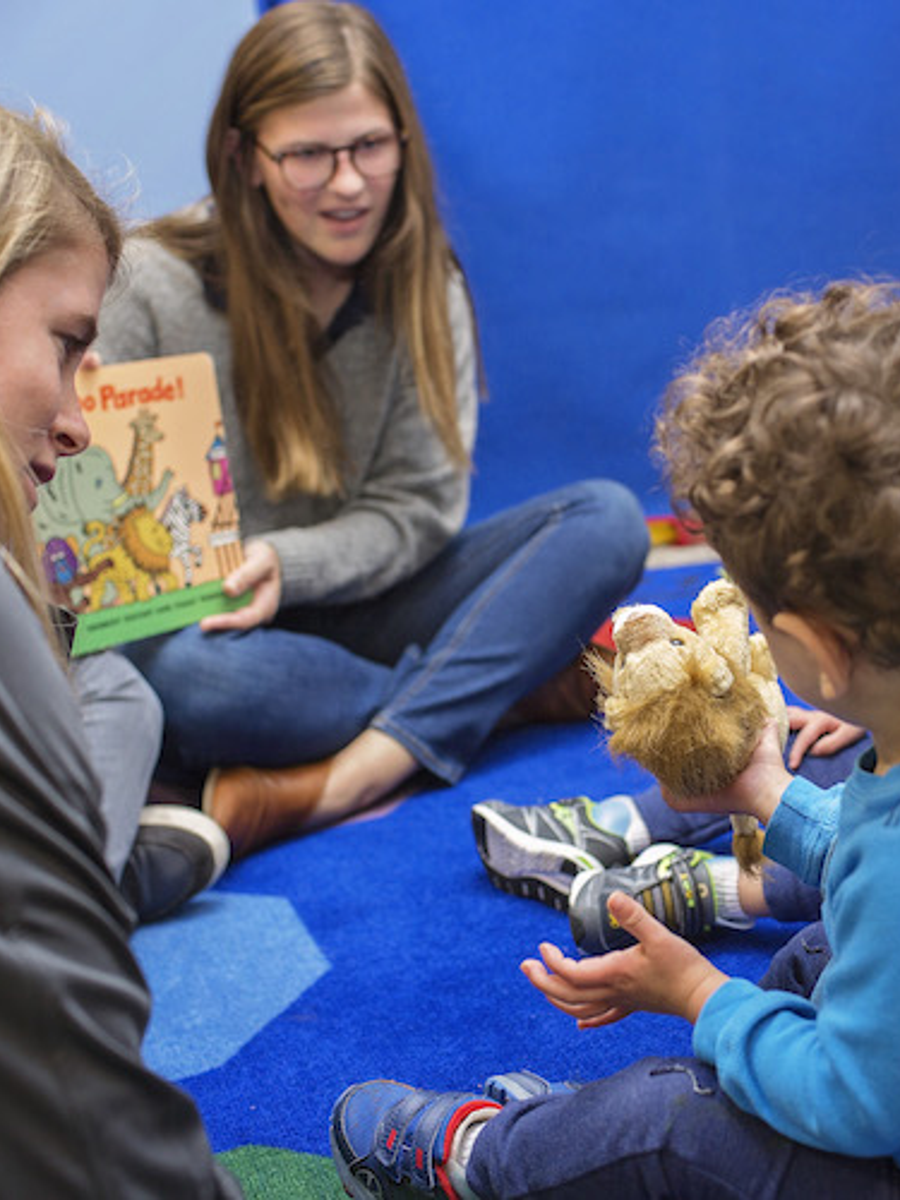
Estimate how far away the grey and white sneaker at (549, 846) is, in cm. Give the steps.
Opposite edges: (477, 849), (649, 841)
Physical span parallel to the image plane ≈ 16.7 cm
Apparent span = √((649 − 477)² + (849 − 841)²) = 172 px
Focal length ≈ 1540 px
Depth = focal length × physical span ÷ apparent span = 1540 × 16.7 ÷ 172 = 149.5 cm
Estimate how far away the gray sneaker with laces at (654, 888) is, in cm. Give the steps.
Opposite edges: (567, 911), (714, 891)
Physical span parallel to the image plane ≈ 13.0 cm
Apparent span = √((714 − 567)² + (911 − 891)²) = 148 px
Depth = focal length × physical span ÷ apparent span = 1540 × 13.0 ÷ 148 = 135.3 cm
